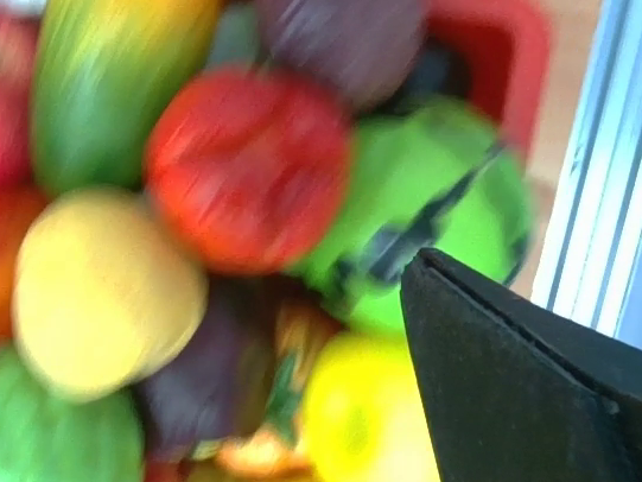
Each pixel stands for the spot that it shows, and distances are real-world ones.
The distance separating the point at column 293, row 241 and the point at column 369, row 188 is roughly 3.5 centimeters.
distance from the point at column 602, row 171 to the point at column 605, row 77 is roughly 4.8 centimeters
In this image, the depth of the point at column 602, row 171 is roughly 41.9 centimeters.
